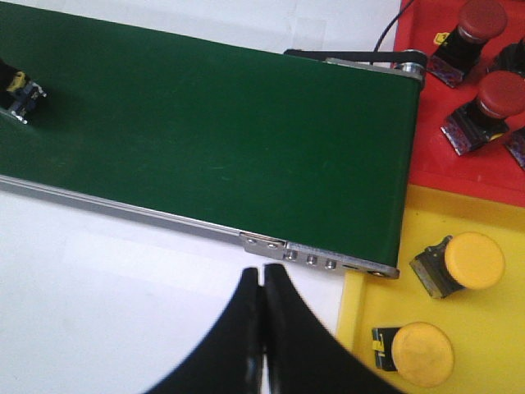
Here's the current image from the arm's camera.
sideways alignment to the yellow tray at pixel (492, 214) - right: 18.8 centimetres
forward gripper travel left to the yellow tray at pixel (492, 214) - 21.2 centimetres
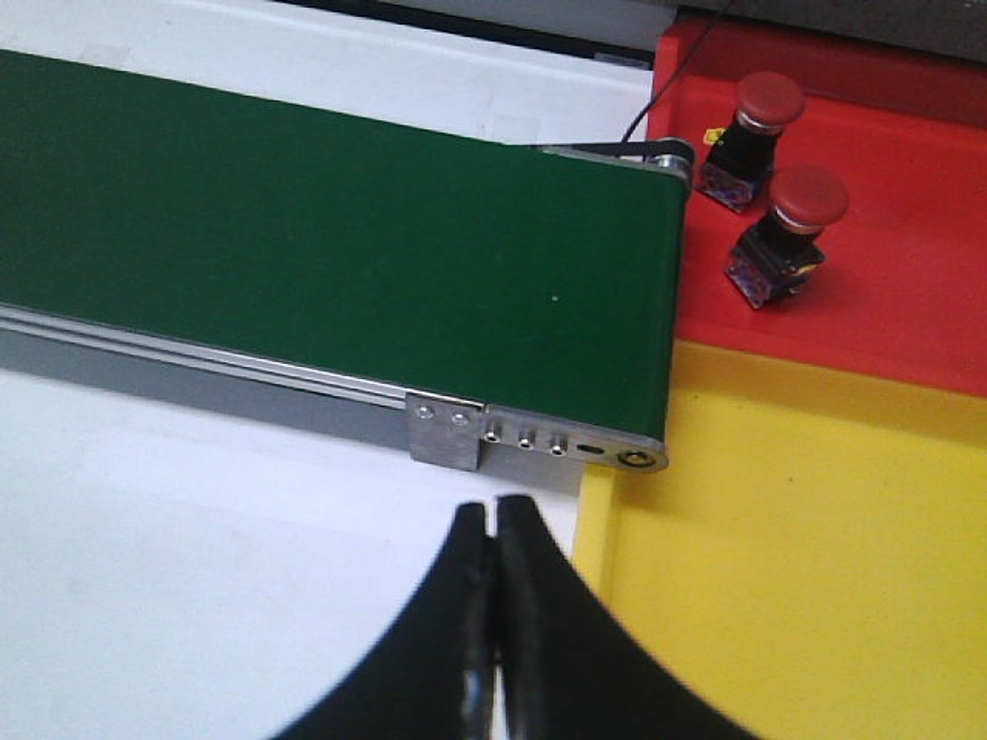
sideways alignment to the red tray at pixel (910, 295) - right: 23.9 centimetres
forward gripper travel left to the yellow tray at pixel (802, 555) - 20.8 centimetres
